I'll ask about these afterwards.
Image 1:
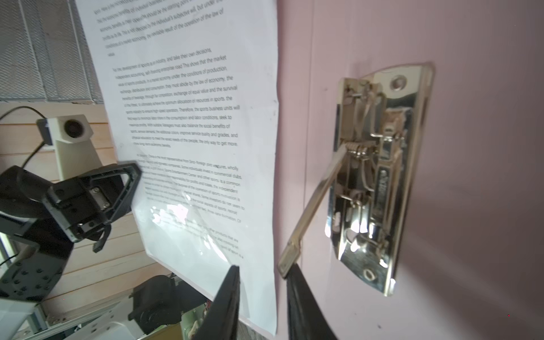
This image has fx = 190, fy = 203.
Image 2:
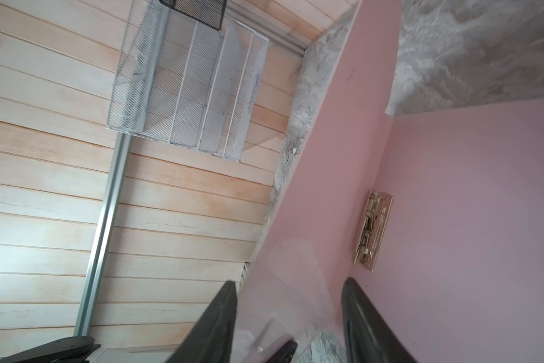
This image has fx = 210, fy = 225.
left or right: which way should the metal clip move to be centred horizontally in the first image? left
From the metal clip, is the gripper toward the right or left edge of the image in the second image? left
